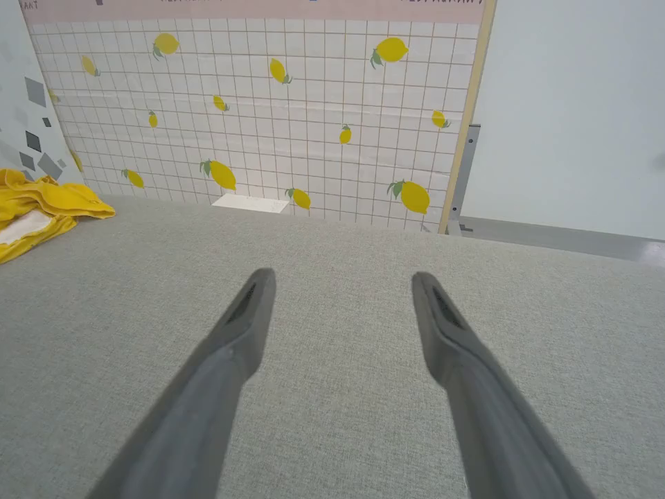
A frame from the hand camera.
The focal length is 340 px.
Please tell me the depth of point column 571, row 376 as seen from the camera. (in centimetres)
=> 26.1 centimetres
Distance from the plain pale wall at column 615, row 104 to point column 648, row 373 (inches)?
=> 36.4 inches
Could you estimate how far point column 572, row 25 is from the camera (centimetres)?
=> 81.5 centimetres
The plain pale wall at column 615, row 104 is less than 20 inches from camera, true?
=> no
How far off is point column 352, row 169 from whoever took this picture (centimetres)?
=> 95.5 centimetres
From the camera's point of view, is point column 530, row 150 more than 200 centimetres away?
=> no
